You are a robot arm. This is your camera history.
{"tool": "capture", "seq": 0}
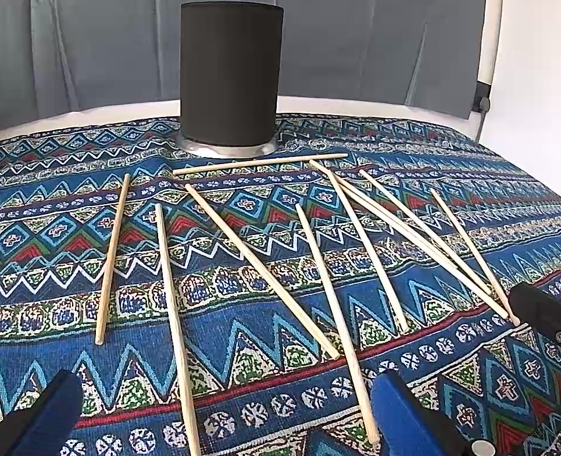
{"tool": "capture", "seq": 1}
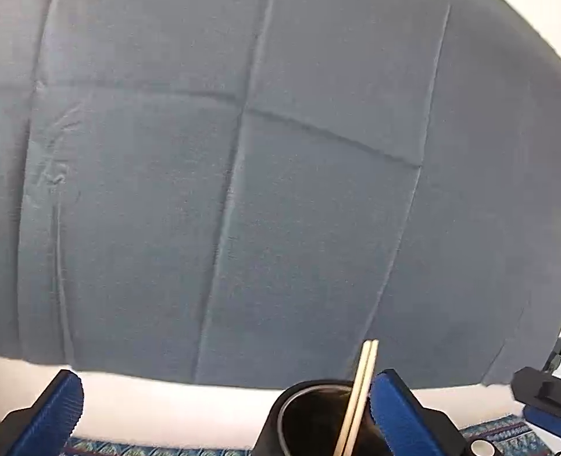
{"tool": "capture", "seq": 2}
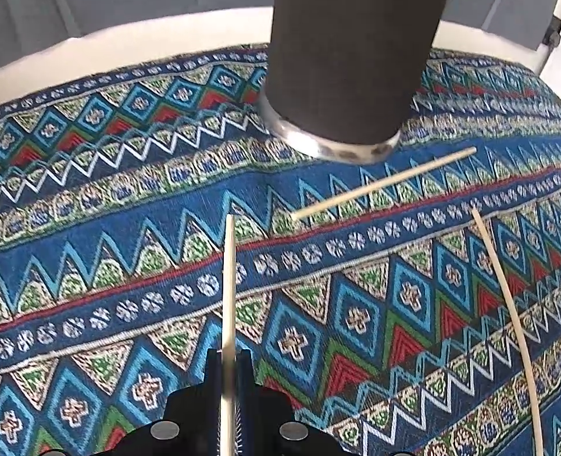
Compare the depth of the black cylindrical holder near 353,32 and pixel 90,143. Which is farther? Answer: pixel 90,143
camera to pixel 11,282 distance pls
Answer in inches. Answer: 6.1 inches
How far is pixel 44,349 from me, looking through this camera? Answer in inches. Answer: 5.5 inches
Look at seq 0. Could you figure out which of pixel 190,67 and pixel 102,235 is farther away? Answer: pixel 190,67
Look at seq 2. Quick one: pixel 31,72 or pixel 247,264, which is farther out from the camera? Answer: pixel 31,72
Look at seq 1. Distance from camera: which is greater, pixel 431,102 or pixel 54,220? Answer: pixel 431,102
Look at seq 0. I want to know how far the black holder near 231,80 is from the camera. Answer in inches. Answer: 13.1 inches
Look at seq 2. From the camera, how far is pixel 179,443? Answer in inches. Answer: 2.6 inches
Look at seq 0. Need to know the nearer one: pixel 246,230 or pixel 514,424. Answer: pixel 514,424
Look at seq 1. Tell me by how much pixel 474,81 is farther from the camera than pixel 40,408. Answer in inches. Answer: 12.4 inches
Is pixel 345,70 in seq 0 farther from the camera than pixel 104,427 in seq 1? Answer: yes
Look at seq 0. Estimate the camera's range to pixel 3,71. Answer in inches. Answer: 16.1 inches
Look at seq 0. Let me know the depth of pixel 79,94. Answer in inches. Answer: 19.4 inches
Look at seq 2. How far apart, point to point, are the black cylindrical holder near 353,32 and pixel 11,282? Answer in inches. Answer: 9.4 inches
